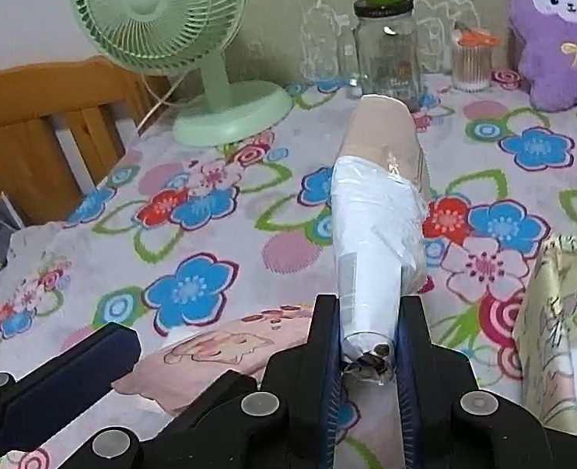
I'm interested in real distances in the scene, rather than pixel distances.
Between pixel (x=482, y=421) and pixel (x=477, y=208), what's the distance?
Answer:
The vector from pixel (x=482, y=421) to pixel (x=477, y=208) has a length of 35.8cm.
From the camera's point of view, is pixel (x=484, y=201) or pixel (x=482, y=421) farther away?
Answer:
Comparing pixel (x=484, y=201) and pixel (x=482, y=421), the more distant object is pixel (x=484, y=201).
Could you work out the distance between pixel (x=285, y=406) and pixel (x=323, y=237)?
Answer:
As the crow flies, pixel (x=285, y=406) to pixel (x=323, y=237) is 33.8cm.
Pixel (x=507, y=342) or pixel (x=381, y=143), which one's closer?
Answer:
When pixel (x=381, y=143) and pixel (x=507, y=342) are compared by distance to the camera, the closer is pixel (x=381, y=143).
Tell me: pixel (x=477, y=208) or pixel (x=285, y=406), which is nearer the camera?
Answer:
Between pixel (x=477, y=208) and pixel (x=285, y=406), the one that comes first in depth is pixel (x=285, y=406).
